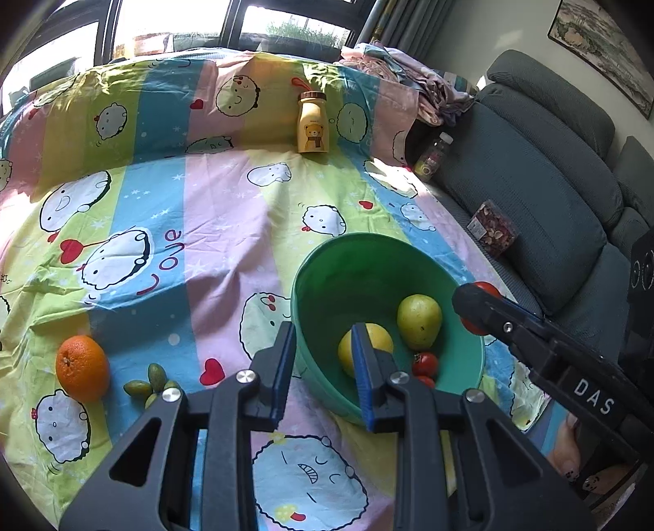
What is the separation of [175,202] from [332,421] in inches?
13.13

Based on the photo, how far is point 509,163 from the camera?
0.55 metres

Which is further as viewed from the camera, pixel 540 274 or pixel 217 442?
pixel 540 274

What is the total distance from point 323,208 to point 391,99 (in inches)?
16.92

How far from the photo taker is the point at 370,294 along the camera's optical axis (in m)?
0.31

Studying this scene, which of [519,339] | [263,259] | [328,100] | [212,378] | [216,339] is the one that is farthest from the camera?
[328,100]

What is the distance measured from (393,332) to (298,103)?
48.9 cm

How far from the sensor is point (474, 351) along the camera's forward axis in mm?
224

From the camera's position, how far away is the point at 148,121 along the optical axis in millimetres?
338

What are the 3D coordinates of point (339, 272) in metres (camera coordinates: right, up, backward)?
(0.013, -0.006, -0.294)

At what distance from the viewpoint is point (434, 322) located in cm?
25.9

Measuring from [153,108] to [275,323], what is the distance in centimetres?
47.8

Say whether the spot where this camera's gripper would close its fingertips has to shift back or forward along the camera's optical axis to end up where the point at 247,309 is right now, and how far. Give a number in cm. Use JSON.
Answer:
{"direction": "forward", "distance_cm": 9.7}

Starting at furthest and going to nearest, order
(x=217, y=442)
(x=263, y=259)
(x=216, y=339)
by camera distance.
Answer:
(x=263, y=259)
(x=216, y=339)
(x=217, y=442)

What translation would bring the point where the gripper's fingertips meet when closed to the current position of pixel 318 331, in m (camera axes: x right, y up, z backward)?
(-0.010, -0.033, -0.126)

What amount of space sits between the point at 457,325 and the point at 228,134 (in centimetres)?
53.2

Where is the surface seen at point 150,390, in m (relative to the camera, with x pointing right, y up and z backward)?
(-0.159, -0.110, -0.162)

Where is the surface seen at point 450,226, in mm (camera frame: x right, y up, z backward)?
(292, 98, -547)

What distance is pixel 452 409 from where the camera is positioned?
6.5cm

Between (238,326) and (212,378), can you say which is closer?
(212,378)

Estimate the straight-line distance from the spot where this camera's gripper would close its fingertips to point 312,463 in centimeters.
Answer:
12.5

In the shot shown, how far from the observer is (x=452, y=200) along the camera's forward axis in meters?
0.68

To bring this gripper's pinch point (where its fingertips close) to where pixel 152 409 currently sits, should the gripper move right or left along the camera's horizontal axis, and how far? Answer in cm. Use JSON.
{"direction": "left", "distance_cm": 5.4}

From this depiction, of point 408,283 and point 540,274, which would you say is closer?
point 408,283

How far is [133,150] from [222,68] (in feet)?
0.81

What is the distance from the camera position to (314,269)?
246 mm

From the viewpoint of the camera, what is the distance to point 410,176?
2.145 feet
